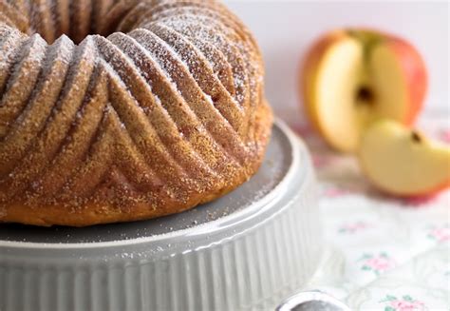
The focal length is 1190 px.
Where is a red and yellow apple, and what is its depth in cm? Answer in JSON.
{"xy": [361, 84], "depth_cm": 72.7}
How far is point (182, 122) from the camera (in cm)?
51.9
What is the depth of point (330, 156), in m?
0.72
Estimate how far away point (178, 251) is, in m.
0.52
